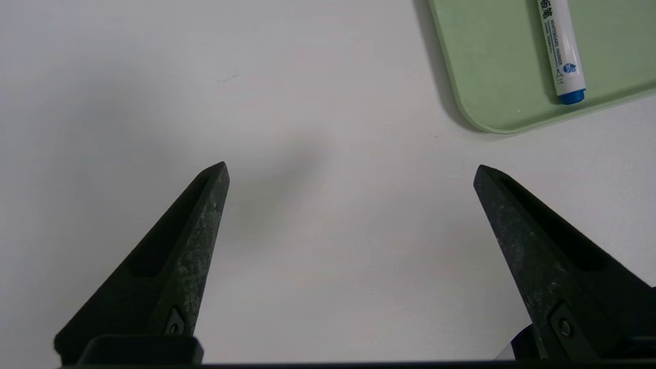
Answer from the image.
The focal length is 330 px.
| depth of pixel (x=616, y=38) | 23.4 cm |
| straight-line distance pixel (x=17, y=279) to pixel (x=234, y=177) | 18.0 cm |
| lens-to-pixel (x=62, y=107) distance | 23.9 cm |
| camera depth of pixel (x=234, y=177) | 24.1 cm |
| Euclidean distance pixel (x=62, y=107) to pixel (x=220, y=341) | 20.8 cm |
